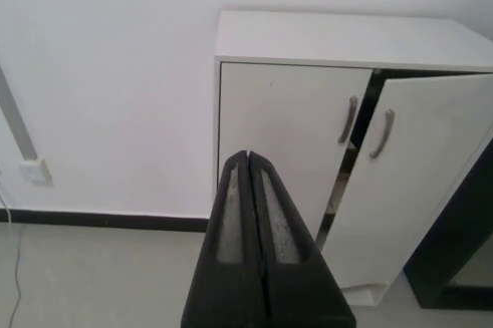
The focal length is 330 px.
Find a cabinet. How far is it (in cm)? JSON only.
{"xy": [352, 37], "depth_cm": 55.3}
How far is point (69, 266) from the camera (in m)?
1.02
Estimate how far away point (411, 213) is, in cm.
67.6
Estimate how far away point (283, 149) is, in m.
0.58
